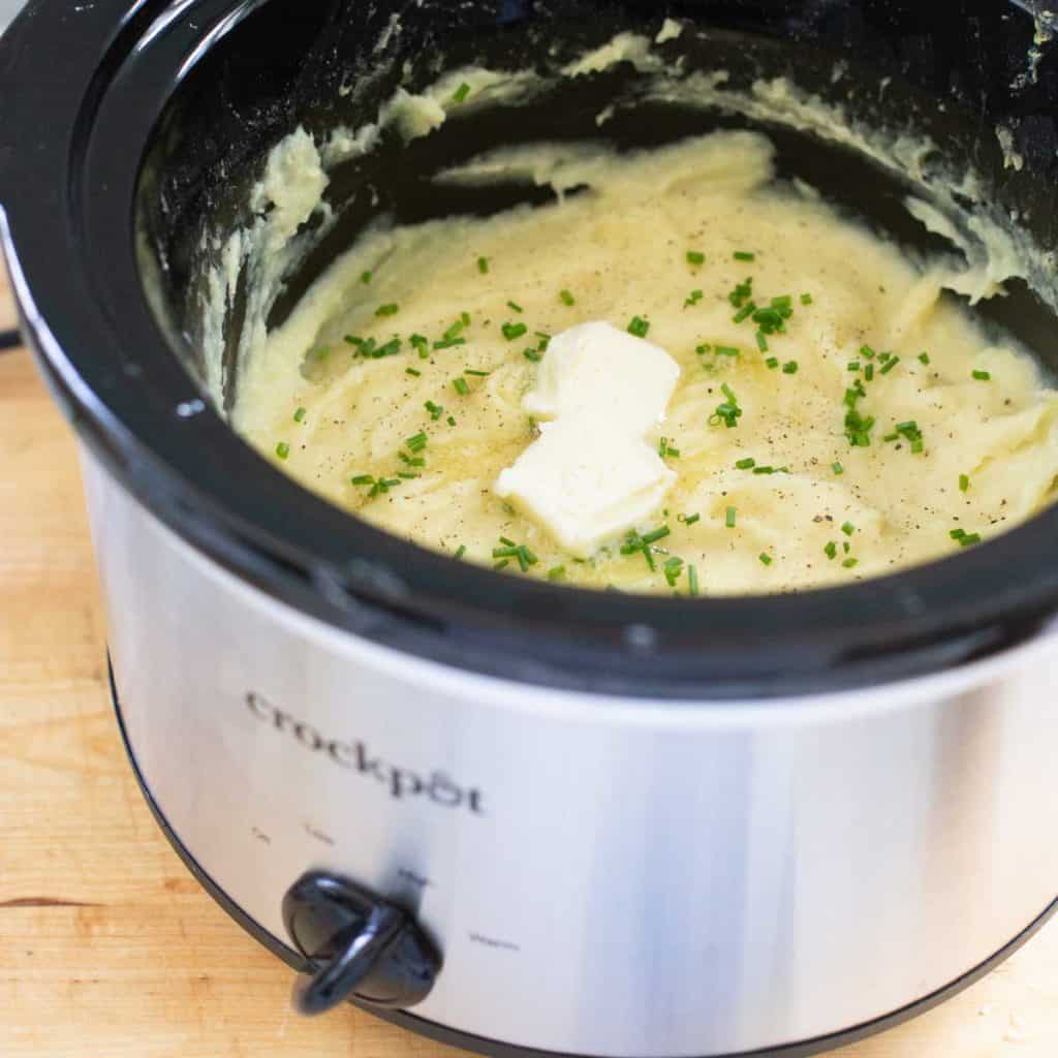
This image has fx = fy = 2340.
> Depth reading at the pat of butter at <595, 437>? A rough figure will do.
approx. 64 centimeters
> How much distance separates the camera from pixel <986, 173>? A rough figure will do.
approx. 67 centimeters
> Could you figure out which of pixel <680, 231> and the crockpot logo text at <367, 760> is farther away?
pixel <680, 231>
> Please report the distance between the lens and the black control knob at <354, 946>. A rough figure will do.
approx. 51 centimeters
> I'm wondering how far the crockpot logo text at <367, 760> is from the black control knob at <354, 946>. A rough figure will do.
approx. 5 centimeters
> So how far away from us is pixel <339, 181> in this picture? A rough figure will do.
approx. 68 centimeters
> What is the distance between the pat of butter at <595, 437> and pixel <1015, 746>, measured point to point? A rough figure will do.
approx. 18 centimeters
